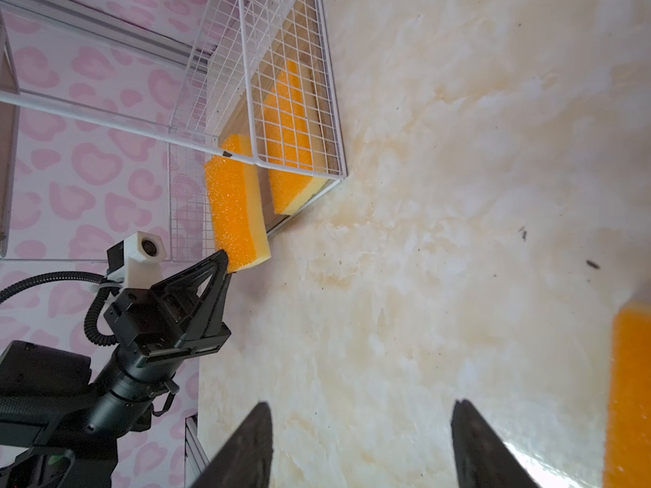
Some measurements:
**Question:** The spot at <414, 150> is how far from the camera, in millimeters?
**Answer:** approximately 206 mm

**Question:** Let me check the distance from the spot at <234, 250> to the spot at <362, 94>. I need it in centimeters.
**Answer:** approximately 17.8 cm

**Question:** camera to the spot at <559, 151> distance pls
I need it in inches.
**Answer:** approximately 5.3 in

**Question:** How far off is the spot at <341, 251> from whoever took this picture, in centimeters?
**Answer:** approximately 27.3 cm

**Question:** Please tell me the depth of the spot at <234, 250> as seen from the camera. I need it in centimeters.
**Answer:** approximately 31.1 cm

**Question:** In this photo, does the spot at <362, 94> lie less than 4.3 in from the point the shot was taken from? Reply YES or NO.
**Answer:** NO

